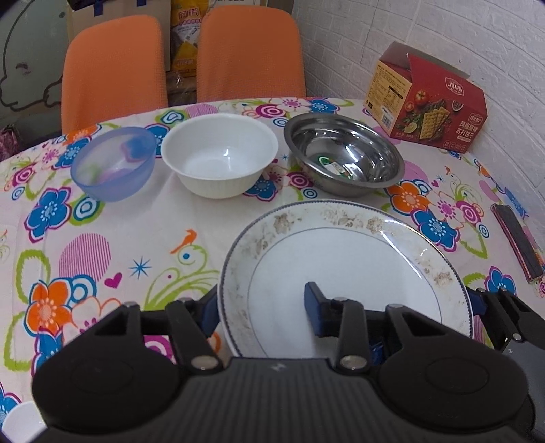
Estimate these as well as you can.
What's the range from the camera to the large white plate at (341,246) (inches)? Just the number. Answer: 7.6
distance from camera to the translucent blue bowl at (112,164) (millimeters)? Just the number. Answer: 268
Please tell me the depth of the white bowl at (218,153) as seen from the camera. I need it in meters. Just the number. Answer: 0.288
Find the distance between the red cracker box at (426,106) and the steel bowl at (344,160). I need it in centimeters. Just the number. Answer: 21.0
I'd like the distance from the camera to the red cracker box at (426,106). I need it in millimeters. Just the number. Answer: 341
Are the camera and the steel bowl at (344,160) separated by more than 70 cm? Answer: no
